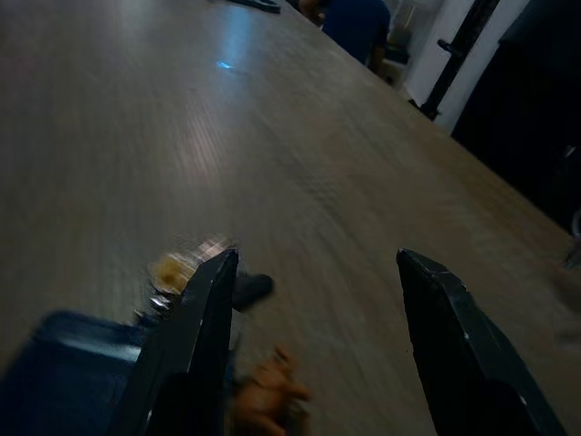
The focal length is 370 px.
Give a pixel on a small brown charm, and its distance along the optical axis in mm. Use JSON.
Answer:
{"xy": [269, 392], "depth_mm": 123}

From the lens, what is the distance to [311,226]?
226 millimetres

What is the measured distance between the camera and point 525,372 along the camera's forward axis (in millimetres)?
64

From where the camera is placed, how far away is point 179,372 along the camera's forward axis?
0.064 meters

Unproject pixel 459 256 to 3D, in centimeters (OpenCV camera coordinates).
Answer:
(11.9, 2.7, 25.2)

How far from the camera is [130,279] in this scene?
15.8cm

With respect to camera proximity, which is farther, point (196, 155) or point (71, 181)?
point (196, 155)

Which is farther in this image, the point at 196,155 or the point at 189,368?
the point at 196,155

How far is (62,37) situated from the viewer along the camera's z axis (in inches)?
12.43

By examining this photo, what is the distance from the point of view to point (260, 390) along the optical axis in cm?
12.4

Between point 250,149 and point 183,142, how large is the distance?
0.049 metres

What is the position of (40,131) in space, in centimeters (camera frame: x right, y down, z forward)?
(-15.0, -5.2, 21.5)

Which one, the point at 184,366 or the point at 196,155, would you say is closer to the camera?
the point at 184,366

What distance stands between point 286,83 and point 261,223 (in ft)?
0.822

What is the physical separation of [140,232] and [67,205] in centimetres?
3.9

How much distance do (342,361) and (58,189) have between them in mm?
164

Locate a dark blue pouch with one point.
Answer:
(62, 382)

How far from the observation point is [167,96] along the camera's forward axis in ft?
0.969

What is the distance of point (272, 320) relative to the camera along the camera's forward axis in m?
0.164
